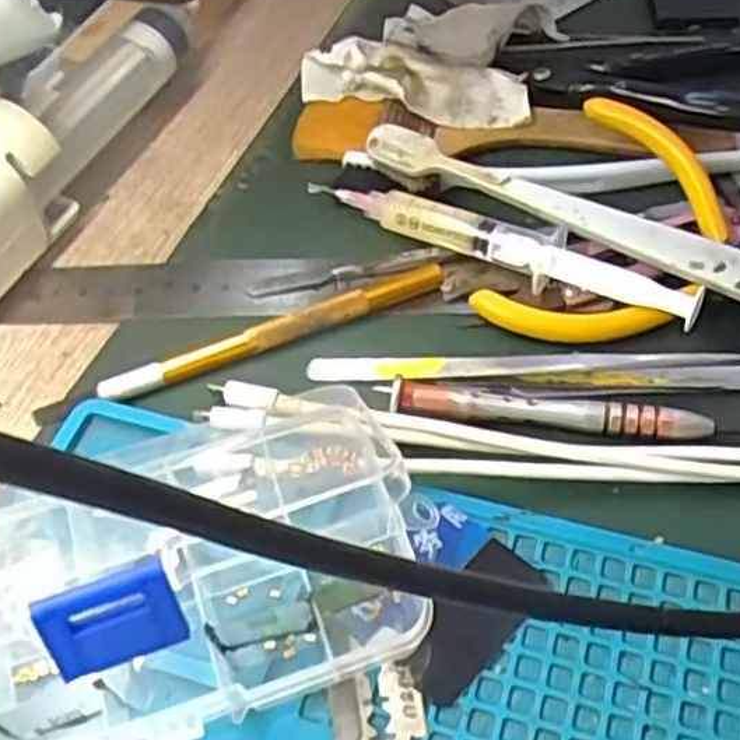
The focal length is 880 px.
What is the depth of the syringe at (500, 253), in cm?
29.7
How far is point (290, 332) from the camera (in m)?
0.279
